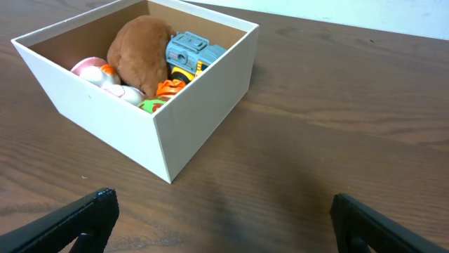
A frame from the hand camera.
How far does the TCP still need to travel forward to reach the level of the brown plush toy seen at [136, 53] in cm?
21.2 centimetres
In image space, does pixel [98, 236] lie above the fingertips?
no
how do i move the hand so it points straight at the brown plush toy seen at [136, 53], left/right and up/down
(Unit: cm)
left: 10.5 centimetres; up: 3.7 centimetres
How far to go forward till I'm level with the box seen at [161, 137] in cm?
9.2 centimetres
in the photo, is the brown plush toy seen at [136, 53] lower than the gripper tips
no
